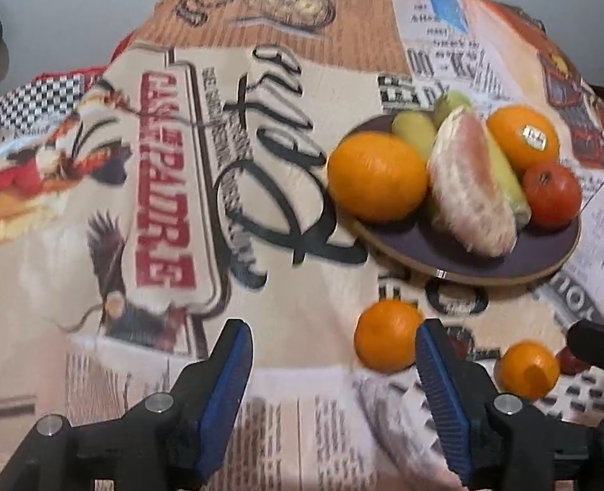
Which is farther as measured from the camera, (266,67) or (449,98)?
(266,67)

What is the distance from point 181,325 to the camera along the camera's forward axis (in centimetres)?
20.9

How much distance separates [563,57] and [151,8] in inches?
47.19

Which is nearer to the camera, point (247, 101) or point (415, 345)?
point (415, 345)

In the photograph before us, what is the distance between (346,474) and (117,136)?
0.287 metres

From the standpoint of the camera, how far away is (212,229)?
10.12 inches

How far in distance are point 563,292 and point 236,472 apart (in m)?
0.227

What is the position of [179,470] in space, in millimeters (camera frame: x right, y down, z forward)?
(-25, 44, 66)

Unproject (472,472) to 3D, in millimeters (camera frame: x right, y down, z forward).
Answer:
(32, 46, 62)

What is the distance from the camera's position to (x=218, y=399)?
0.084 m

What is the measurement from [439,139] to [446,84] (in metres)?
0.222

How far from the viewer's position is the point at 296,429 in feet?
0.586

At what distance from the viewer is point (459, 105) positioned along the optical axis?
0.261 metres

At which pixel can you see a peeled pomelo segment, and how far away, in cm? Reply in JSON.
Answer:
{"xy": [472, 195], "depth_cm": 20.7}

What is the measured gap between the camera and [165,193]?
0.259 metres

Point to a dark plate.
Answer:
(469, 257)

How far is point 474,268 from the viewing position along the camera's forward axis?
0.225 m

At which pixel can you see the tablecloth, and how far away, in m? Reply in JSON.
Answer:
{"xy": [94, 264], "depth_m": 0.222}

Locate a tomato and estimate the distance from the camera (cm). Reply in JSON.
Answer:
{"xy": [551, 195], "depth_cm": 22.2}

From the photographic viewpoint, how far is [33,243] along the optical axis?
211mm

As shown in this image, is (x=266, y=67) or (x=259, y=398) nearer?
(x=259, y=398)
